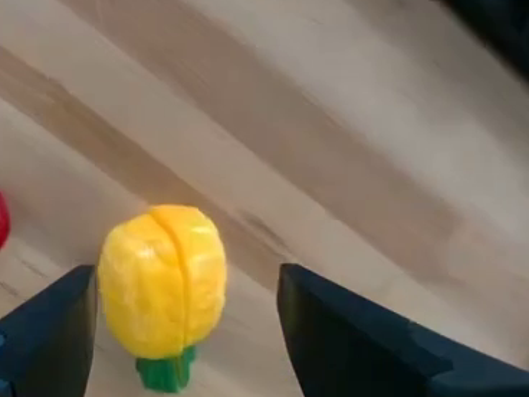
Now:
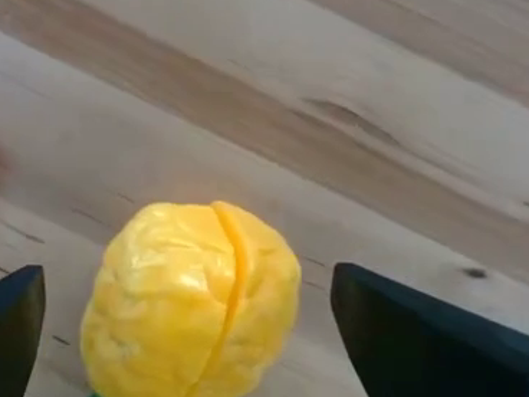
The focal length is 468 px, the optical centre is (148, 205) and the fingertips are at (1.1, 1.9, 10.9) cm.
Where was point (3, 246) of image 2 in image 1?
[15, 274]
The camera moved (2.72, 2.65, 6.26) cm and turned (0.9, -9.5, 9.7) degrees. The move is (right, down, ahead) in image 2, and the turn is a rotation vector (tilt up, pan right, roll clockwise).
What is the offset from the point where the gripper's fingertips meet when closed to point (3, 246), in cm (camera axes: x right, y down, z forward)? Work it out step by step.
In image 1: (15, 274)
Lens distortion: small
Corrected for the turn = (15, 274) rotated by (-0.9, 9.5, -9.7) degrees = (109, 294)
Shift in x = 109 - 3 = 106 px
Pixels from centre = 109 - 148 = -39 px
Depth = (focal length × move right - pixels from centre × move ahead) / shift = (468 × 2.72 - (-39) × 6.26) / 106 = (1272.96 - (-244.14)) / 106 = 1517.1 / 106 = 14.3 cm
Right of the camera = (x - centre x) × depth / focal length = (3 - 148) × 14.3 / 468 = -4.4 cm
Down from the camera = (y - centre y) × depth / focal length = (246 - 205) × 14.3 / 468 = 1.3 cm
From the fingertips = (right, down, depth) - fingertips = (-4.4, 1.3, 14.3) - (1.1, 1.9, 10.9) = (-5.5, -0.6, 3.4) cm
Is that point where the fingertips would close? no
